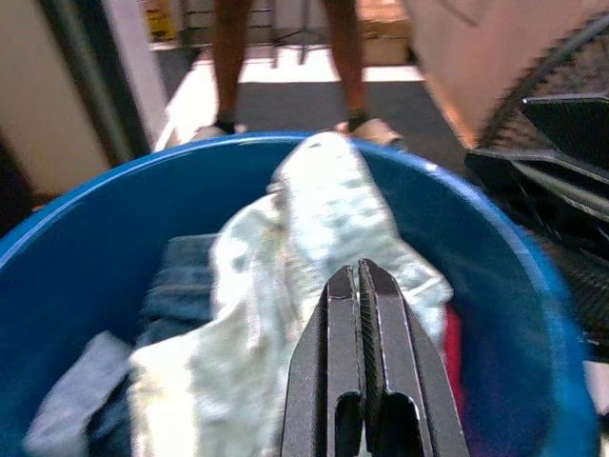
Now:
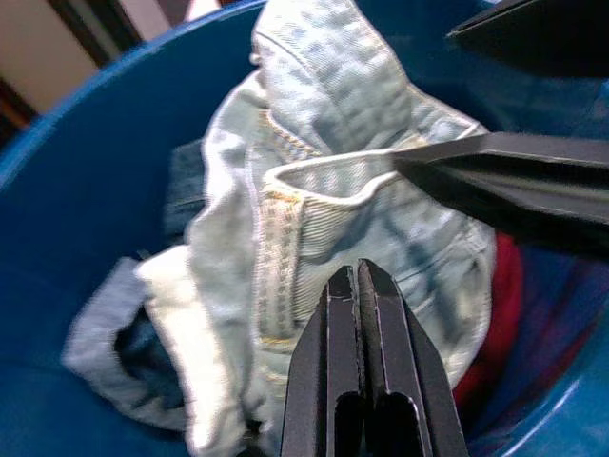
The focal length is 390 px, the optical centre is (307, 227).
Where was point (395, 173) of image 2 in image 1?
hidden
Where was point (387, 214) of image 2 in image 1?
hidden
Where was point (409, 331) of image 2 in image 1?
on the gripper
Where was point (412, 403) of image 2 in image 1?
on the gripper
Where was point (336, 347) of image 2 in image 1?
on the gripper
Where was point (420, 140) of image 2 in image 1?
hidden
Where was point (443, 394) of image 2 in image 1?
on the gripper
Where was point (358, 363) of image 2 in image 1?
on the gripper
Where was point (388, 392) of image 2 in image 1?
on the gripper
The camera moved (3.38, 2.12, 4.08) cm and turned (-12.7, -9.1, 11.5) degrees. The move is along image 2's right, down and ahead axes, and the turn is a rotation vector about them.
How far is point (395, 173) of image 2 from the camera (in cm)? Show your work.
In image 1: hidden, so can't triangulate
Depth ≈ 14.4 cm
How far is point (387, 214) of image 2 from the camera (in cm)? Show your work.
In image 1: hidden, so can't triangulate
Depth ≈ 14.8 cm
